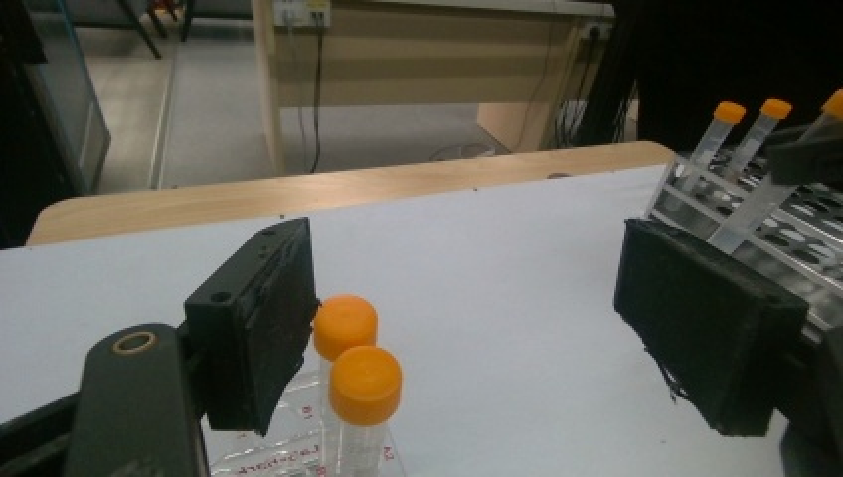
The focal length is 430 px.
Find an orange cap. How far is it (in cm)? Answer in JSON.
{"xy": [364, 394], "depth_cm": 11.7}
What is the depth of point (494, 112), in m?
2.260
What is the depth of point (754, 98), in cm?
109.2
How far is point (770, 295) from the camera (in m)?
0.066
